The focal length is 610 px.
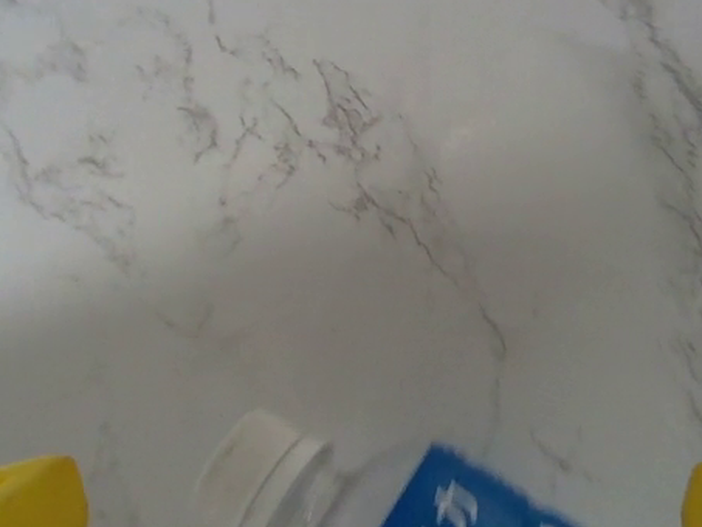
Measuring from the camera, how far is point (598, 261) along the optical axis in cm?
19.9

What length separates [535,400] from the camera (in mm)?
187

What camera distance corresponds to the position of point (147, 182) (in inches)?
8.97

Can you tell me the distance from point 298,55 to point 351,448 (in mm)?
149

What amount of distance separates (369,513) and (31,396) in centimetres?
11.8

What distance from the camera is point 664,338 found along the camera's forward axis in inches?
7.41

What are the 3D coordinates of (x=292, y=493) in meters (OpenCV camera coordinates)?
(-0.018, 0.070, 0.187)

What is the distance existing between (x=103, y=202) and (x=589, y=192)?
0.17 meters

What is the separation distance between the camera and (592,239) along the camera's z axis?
0.661ft

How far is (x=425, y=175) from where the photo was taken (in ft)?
0.71

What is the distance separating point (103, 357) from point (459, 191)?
13.4cm

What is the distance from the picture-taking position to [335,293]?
0.675ft

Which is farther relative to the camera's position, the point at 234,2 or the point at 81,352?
the point at 234,2

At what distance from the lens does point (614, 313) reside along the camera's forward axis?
0.19 metres

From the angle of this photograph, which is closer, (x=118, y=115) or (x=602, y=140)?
(x=602, y=140)

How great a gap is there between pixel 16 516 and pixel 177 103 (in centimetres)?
18.6

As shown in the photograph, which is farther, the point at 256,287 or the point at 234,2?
the point at 234,2

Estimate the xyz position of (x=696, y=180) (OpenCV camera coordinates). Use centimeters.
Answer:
(12.0, -2.9, 20.4)

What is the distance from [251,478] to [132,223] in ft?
0.33

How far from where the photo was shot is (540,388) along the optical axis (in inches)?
7.40

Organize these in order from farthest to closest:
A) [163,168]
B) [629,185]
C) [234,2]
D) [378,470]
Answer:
1. [234,2]
2. [163,168]
3. [629,185]
4. [378,470]

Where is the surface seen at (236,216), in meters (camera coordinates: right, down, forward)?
(-0.041, -0.017, 0.219)

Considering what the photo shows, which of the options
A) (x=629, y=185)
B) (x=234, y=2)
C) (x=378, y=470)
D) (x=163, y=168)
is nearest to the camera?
(x=378, y=470)
